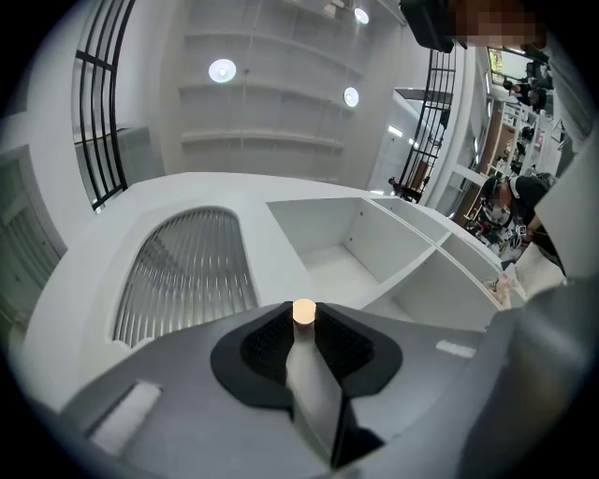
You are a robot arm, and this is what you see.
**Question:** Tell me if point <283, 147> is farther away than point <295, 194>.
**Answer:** Yes

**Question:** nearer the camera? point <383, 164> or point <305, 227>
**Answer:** Point <305, 227>

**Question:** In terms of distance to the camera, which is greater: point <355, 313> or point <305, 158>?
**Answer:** Point <305, 158>

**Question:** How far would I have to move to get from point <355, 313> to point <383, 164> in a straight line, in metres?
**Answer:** 5.79 meters

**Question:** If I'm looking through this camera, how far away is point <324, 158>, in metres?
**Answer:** 4.13 meters

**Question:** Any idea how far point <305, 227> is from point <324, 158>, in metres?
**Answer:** 4.51 meters

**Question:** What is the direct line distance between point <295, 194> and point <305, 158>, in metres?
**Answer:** 3.57 meters

